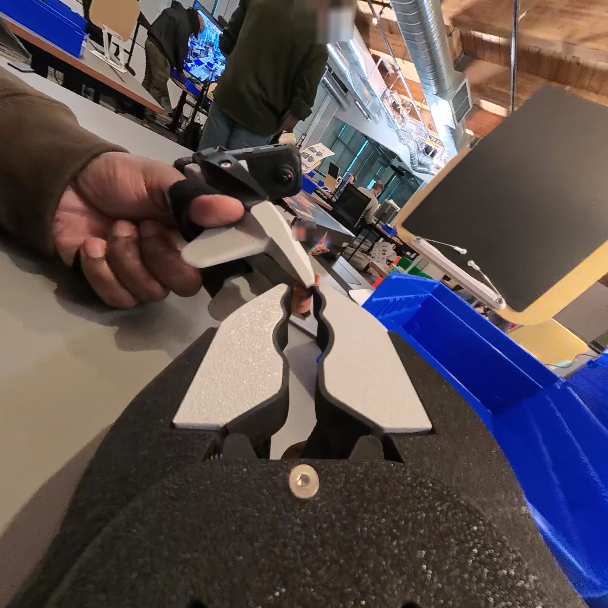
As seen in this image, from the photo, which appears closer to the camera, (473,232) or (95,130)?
(95,130)

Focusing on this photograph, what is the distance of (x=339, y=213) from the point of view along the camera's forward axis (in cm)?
385.0

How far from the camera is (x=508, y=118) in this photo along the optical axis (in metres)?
0.53

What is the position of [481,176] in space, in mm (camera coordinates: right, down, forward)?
(362, -261, 520)

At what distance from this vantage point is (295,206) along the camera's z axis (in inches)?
19.43

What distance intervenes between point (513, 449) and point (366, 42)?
269.91 inches

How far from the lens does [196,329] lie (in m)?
0.22

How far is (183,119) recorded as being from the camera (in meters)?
4.17

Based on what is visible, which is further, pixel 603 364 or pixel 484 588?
pixel 603 364

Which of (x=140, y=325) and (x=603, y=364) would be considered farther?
(x=603, y=364)

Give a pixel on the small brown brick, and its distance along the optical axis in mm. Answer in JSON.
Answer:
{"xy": [301, 304], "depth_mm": 146}

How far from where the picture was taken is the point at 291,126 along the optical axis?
1623 mm

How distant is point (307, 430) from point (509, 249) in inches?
20.36

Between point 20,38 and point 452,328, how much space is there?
1.99 m

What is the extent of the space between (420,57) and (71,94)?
4095mm

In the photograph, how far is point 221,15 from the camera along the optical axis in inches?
193.17

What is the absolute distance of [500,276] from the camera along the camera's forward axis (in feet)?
1.59

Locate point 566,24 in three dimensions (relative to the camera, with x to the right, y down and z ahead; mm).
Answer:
(2418, -2575, 2353)
